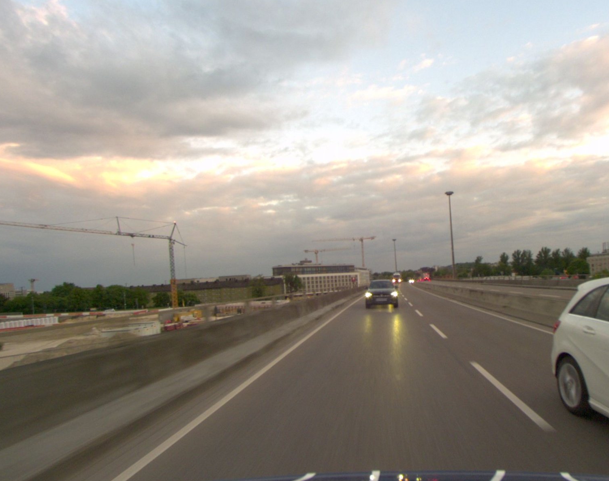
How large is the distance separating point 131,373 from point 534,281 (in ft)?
126

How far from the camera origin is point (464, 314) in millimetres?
15436

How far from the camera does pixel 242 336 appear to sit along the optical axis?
901 centimetres

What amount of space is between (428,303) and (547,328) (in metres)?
20.0

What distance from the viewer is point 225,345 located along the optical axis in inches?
320

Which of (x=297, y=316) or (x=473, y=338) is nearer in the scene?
(x=473, y=338)

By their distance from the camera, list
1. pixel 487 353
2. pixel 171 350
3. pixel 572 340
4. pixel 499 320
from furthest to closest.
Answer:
pixel 499 320, pixel 487 353, pixel 171 350, pixel 572 340

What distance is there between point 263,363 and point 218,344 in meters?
0.99

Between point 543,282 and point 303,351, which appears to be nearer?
point 303,351

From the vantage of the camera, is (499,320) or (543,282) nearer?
(499,320)

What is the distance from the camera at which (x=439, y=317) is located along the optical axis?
1462cm

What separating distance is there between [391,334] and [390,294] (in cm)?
1002

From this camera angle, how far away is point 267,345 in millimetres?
9168

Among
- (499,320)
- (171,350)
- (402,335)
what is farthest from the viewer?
(499,320)

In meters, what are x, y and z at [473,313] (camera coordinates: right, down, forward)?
(7.72, 3.28, 15.62)

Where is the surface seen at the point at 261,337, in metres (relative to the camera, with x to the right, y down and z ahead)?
(-1.12, 2.64, 10.14)

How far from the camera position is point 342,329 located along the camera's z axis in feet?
41.6

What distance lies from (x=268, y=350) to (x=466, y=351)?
4.57 meters

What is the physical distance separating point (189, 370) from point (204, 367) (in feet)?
1.65

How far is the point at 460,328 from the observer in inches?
447

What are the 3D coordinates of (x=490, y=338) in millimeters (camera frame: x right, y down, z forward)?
(5093, 2652, 9210)

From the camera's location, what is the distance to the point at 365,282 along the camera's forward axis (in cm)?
5289

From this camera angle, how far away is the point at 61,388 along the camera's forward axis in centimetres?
428
